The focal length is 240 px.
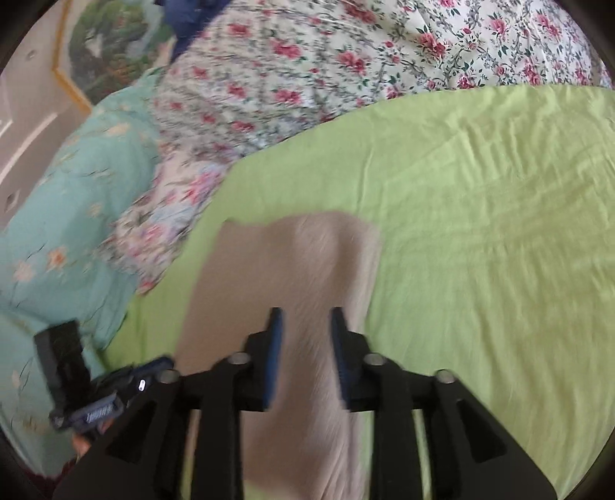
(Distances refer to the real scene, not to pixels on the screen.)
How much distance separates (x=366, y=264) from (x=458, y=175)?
0.166m

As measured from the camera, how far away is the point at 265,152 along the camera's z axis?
0.503 meters

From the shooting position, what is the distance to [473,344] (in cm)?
14.0

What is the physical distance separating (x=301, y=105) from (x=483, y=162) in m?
0.353

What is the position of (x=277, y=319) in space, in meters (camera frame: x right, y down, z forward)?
(-0.012, 0.030, 0.107)

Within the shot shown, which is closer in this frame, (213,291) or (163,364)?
(163,364)

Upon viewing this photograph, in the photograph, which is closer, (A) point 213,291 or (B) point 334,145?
(A) point 213,291

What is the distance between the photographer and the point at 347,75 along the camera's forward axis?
1.080 feet

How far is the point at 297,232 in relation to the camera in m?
0.237

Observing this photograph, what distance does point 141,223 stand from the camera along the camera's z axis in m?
0.530

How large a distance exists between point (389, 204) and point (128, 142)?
0.705 metres

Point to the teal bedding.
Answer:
(69, 215)

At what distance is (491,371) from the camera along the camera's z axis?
11.9cm

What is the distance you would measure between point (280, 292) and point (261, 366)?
0.132 metres

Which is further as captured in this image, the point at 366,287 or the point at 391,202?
the point at 391,202

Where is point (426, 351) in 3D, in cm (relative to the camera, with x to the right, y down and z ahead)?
(9.8, 7.7, 16.1)

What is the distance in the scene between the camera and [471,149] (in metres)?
0.219

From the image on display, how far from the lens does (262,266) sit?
242 millimetres
